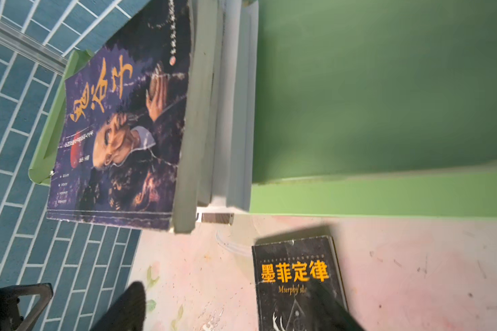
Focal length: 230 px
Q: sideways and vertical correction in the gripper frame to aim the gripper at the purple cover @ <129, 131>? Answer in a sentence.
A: Move the gripper 6.2 cm to the left and 3.2 cm up.
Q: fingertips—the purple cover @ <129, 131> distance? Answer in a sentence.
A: The distance separating the purple cover @ <129, 131> from the fingertips is 11.4 cm.
